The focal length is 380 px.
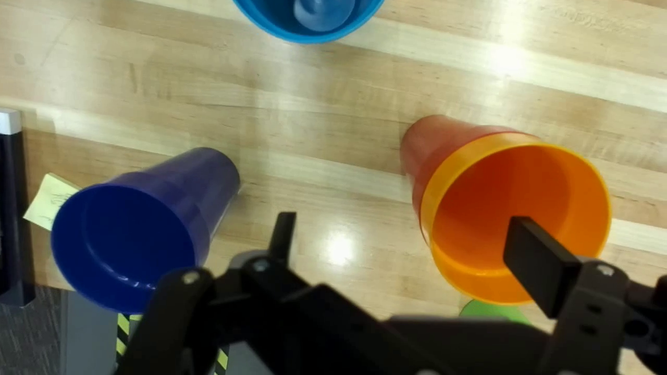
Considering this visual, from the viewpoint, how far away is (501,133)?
203 mm

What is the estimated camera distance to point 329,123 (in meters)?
0.355

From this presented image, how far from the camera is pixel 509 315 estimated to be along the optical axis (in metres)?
0.407

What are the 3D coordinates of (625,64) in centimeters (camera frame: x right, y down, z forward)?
(25.3, -10.7, 33.2)

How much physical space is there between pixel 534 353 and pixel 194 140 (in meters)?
0.342

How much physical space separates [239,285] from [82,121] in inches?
13.22

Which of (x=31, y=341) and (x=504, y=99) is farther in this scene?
(x=31, y=341)

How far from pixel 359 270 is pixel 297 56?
221mm

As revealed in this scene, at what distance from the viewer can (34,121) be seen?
0.360 meters

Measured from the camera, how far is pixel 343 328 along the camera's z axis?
8.3 cm

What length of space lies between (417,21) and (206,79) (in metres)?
0.192

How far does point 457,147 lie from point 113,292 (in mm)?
236

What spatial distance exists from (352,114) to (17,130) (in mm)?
311

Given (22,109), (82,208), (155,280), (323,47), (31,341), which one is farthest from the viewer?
(31,341)

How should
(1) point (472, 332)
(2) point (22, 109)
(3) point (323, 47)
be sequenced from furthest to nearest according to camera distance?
(2) point (22, 109)
(3) point (323, 47)
(1) point (472, 332)

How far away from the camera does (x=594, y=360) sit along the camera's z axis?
7.2cm

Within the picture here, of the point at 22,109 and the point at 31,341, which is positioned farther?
the point at 31,341

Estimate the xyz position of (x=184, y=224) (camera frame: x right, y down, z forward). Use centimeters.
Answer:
(-8.8, 2.2, 22.5)

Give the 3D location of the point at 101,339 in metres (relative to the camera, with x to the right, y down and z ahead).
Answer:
(-0.988, 0.647, 1.626)

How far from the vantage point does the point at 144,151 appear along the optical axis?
0.368m

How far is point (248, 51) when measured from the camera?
1.103 ft

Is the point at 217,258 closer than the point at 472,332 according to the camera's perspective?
No

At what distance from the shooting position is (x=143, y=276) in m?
0.272
